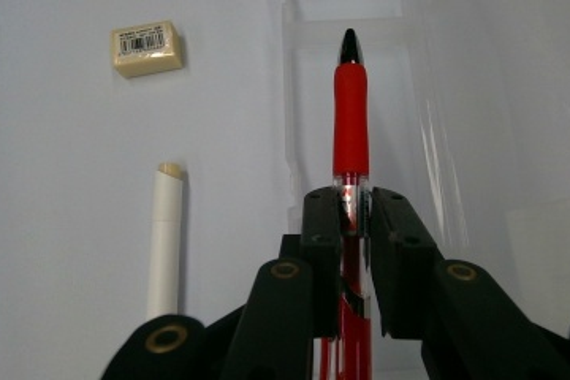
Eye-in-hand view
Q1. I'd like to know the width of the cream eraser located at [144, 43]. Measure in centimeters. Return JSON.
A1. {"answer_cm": 2.4}

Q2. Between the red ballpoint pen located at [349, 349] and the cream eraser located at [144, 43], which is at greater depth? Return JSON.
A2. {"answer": "cream eraser"}

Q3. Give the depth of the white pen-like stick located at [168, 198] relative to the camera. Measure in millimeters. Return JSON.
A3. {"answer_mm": 160}

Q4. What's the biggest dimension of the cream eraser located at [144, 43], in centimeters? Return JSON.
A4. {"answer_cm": 3.5}

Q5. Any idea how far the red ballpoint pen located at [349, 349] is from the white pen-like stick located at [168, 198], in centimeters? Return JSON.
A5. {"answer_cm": 11.2}

